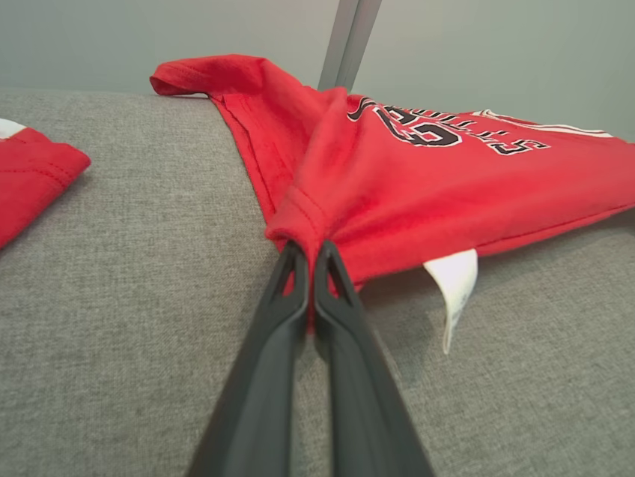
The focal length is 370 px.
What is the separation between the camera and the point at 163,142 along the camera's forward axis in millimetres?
191

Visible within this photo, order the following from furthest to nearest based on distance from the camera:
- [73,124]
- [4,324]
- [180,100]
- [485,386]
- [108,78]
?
[108,78] > [180,100] > [73,124] > [485,386] > [4,324]

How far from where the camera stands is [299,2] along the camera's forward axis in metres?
0.46

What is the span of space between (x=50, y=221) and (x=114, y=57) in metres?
0.36

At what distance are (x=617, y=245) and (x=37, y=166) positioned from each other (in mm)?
309

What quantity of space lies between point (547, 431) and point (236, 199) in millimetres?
156

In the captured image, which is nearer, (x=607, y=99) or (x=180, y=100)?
(x=180, y=100)

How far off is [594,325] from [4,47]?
0.54m

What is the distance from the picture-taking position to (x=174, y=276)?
0.14 metres

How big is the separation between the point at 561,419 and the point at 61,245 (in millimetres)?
198

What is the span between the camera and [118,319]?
118 mm

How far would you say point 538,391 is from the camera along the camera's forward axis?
14.7 centimetres

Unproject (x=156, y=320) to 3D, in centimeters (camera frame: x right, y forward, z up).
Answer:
(-5.5, 12.2, -2.8)

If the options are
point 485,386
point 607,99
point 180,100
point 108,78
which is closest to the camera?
point 485,386

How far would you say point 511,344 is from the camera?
0.16 meters

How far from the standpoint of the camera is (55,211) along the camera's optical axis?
0.457 ft

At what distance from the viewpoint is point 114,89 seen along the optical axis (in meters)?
0.43

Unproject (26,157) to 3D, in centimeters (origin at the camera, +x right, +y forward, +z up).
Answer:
(-11.7, 13.8, 3.3)

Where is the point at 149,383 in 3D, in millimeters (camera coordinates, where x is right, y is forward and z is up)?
(-51, 108, -44)

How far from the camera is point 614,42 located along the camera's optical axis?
659 mm

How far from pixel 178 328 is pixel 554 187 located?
190 mm

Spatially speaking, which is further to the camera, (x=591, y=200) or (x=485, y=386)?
(x=591, y=200)

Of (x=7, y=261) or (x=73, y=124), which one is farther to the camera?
(x=73, y=124)
